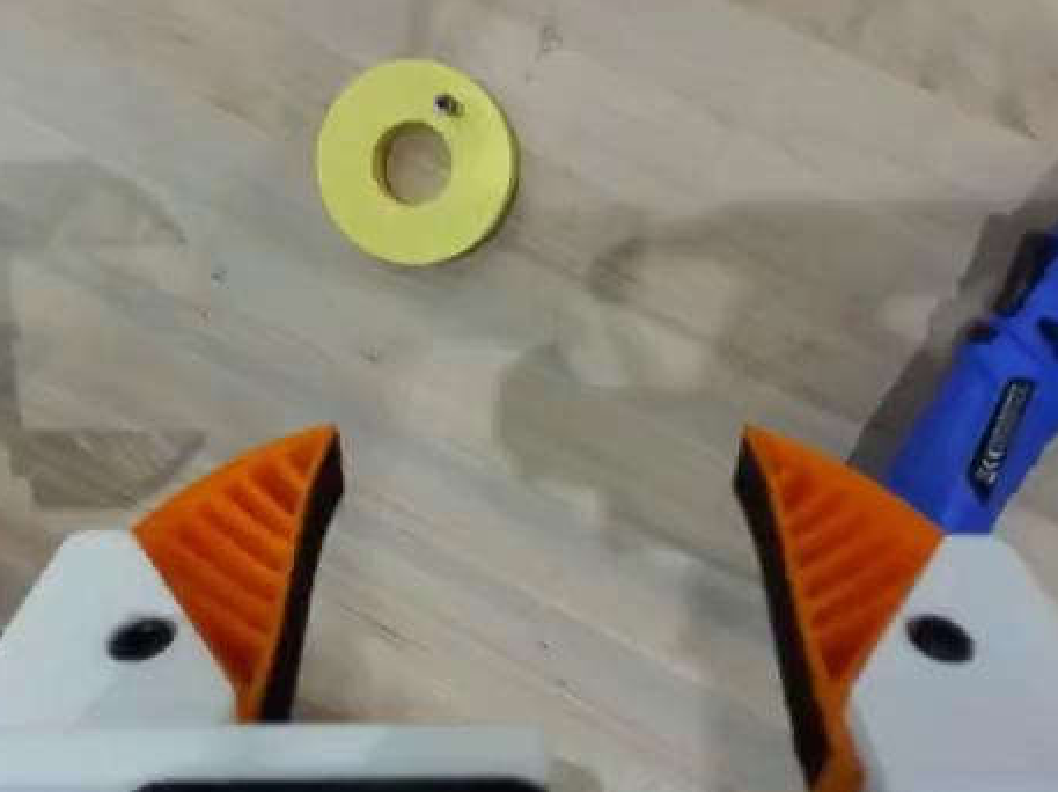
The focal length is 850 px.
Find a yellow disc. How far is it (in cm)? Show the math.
Pixel: (417, 160)
Edge pixels: (416, 61), (416, 262)
Span in the image = 262 - 61 = 201 px
Actual span ~ 8.7 cm
Depth = focal length * actual span / span in the image = 850 * 8.7 / 201 = 36.8 cm
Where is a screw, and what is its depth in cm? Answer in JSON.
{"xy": [443, 100], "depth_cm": 36.3}
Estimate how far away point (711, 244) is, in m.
0.379
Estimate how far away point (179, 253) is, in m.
0.417
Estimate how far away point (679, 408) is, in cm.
39.4
